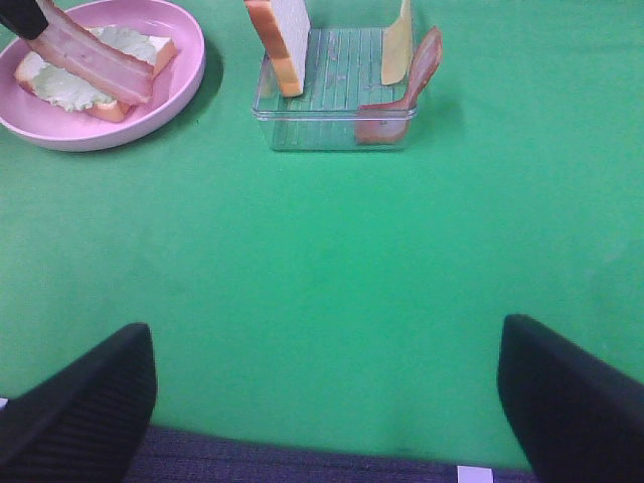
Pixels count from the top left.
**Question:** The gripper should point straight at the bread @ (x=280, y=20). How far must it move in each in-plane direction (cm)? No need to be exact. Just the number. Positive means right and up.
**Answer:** [-3, 8]

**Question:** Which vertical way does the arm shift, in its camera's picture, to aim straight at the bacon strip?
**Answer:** up

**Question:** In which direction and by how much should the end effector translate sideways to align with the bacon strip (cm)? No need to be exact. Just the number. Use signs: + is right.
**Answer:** -20

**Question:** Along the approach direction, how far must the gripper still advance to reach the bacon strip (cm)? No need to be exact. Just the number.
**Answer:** 33

